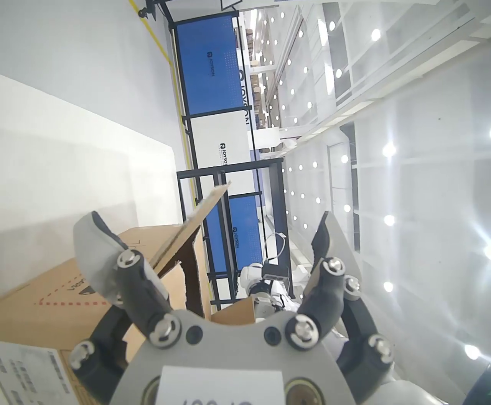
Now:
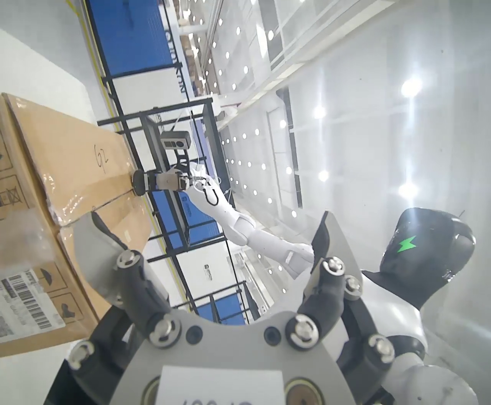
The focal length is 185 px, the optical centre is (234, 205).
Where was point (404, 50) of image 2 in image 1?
[490, 92]
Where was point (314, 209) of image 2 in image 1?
[374, 255]
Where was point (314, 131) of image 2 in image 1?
[381, 170]
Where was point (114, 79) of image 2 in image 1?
[192, 119]
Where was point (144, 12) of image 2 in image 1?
[222, 58]
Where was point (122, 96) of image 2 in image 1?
[196, 132]
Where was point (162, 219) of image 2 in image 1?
[210, 243]
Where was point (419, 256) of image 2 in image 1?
out of view
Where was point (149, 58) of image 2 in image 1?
[221, 98]
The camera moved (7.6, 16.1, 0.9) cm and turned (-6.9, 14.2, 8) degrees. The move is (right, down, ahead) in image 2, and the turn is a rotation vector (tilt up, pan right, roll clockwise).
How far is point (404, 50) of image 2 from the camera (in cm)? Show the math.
In image 1: (490, 92)
Lens distortion: too large to triangulate
Estimated depth ~ 318.4 cm
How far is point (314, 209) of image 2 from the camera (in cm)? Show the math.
In image 1: (374, 255)
Lens distortion: too large to triangulate
Estimated depth ~ 542.3 cm
